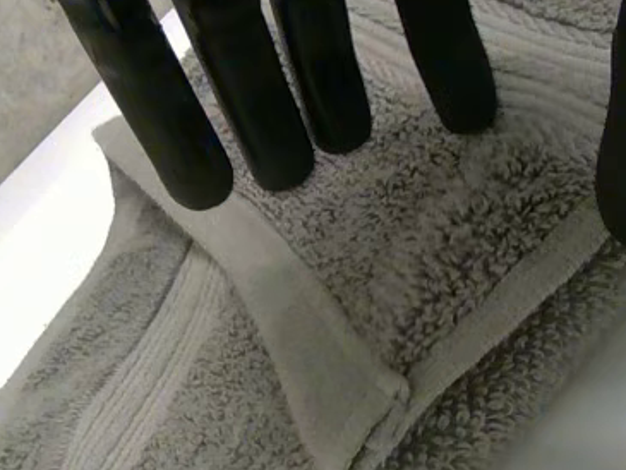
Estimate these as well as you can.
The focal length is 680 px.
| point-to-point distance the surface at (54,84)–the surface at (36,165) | 0.119 m |
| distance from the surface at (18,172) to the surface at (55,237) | 0.244 m |
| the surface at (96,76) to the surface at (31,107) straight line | 0.069 m |
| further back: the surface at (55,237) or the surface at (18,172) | the surface at (18,172) |
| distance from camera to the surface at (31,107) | 0.636 m |
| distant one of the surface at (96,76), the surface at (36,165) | the surface at (96,76) |
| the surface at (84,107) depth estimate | 0.622 m |
